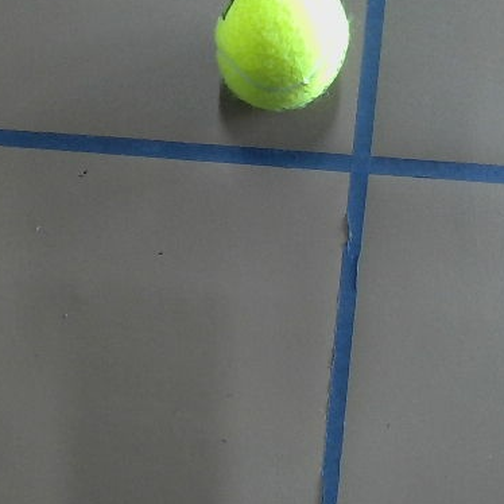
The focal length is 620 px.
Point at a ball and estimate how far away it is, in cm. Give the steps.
Pixel: (283, 35)
Endpoints: (216, 39), (348, 39)
Span in the image = 348 − 216 = 132 px
Actual span ≈ 6.5 cm
Depth = focal length × actual span / span in the image = 620 × 6.5 / 132 = 30.5 cm
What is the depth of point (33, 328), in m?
0.368
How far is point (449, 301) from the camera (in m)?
0.350
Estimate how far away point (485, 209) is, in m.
0.347
